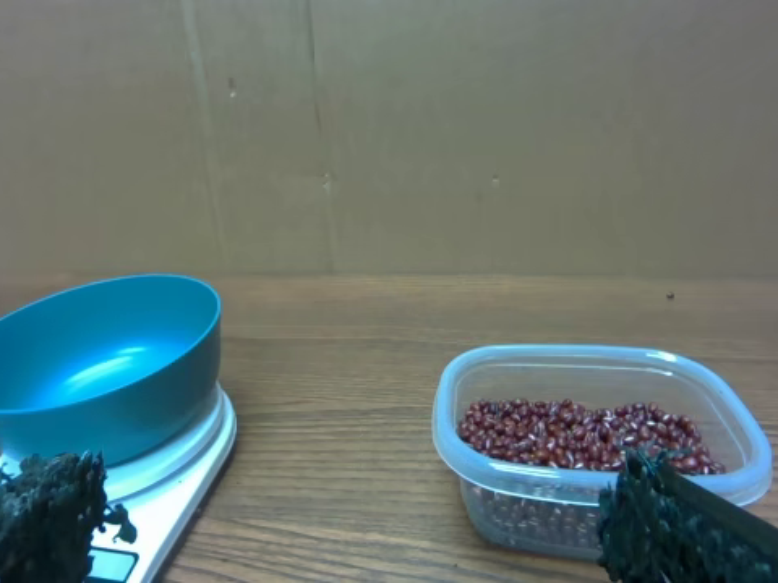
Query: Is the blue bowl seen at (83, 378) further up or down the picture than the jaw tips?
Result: In the picture, the blue bowl seen at (83, 378) appears further up.
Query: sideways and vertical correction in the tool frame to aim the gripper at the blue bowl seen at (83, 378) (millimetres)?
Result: Aligning the claw with the blue bowl seen at (83, 378) in gripper coordinates takes 212 millimetres to the left and 154 millimetres down.
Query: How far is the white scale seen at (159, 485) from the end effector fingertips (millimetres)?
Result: I'd put it at 266 millimetres.
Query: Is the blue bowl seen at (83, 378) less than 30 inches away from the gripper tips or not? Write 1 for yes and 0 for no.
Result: 1
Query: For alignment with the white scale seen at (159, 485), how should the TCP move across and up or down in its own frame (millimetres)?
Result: It's 123 millimetres to the left and 168 millimetres down in the gripper's frame.
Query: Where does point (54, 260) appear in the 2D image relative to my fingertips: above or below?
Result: In the 2D image, point (54, 260) is above the fingertips.
